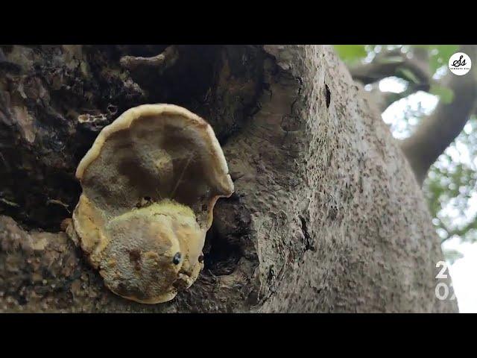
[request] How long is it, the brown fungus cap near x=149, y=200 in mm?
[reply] That's around 121 mm.
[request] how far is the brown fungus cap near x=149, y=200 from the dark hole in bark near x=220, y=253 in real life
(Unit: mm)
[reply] About 73 mm, straight-line.
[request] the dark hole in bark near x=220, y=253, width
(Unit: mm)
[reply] Looks like 26 mm.
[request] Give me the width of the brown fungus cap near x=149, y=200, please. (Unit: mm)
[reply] Best guess: 81 mm.
